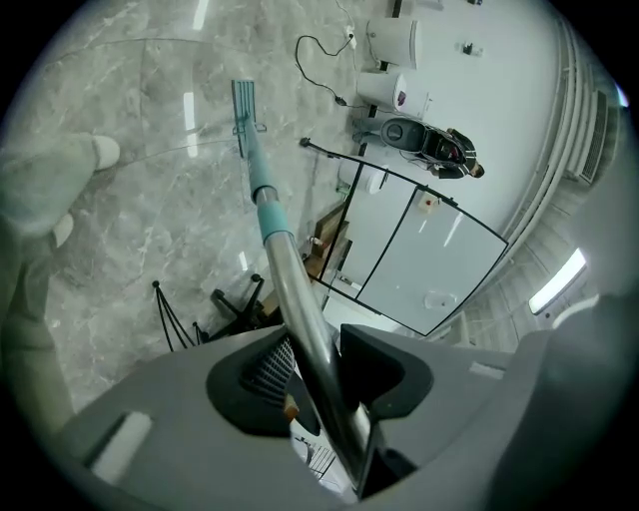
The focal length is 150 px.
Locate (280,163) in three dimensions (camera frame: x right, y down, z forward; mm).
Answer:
(-255, -587, 862)

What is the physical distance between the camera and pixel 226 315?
1056 mm

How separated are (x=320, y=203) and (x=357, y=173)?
700 mm

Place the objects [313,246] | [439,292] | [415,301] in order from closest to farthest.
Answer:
[439,292] < [415,301] < [313,246]

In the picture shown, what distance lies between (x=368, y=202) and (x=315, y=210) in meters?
1.212

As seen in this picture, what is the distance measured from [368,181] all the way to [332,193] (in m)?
0.523

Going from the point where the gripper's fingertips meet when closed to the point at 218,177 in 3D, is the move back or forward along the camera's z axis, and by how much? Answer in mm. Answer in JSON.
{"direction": "forward", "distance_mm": 456}

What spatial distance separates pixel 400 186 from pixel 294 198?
1.765 metres

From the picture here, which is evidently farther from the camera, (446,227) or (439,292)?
(439,292)

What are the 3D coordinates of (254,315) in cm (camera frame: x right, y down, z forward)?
(-53.6, 50.1, 112.2)

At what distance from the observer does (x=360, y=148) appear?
1.940m

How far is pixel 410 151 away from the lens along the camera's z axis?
4.028ft

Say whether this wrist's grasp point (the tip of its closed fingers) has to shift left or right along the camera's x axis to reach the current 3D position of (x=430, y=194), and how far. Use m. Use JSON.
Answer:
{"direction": "right", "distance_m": 0.740}

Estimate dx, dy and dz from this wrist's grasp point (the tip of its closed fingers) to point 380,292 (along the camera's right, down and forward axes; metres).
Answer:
(0.595, 0.327, 1.298)

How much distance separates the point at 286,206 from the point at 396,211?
6.276 feet

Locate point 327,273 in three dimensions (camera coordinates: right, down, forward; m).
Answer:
(0.169, 0.408, 3.133)

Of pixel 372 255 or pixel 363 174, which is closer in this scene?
pixel 363 174

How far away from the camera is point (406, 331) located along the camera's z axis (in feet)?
10.943

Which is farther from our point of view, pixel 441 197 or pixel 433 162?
pixel 433 162

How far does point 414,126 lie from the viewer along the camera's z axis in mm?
1070

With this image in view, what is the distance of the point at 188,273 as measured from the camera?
0.629m

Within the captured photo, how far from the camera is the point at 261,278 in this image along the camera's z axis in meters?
1.190

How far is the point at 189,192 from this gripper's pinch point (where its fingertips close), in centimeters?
73.0

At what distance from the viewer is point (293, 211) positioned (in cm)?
127.7

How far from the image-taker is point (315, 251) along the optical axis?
2152mm

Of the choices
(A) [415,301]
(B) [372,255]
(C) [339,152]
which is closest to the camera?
(A) [415,301]

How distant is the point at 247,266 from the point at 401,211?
234.7 centimetres
